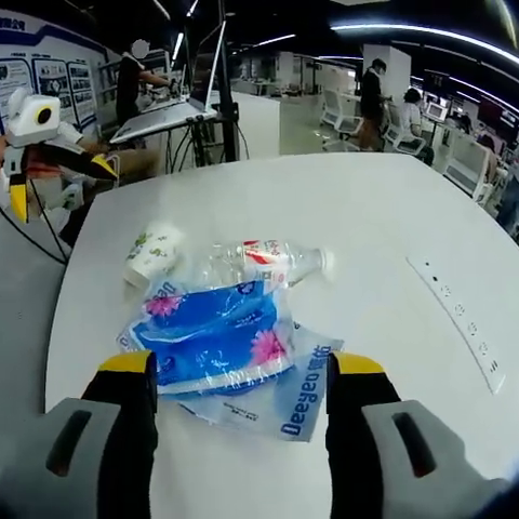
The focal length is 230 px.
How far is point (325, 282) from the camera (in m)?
0.288
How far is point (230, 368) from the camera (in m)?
0.178
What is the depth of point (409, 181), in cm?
52.1
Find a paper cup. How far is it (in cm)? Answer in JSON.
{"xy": [154, 254], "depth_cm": 27.1}
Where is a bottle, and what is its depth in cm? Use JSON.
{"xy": [279, 262], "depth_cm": 25.2}
